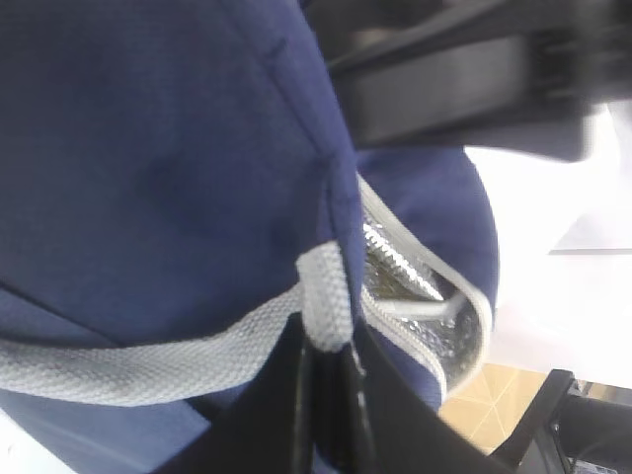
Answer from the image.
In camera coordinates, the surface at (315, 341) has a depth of 10.2 centimetres.
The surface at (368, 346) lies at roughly 9.8 centimetres from the camera.
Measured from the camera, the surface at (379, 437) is 6.9 centimetres away.
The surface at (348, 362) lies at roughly 9.2 centimetres from the camera.
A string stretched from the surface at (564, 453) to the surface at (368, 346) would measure 57.7 centimetres.
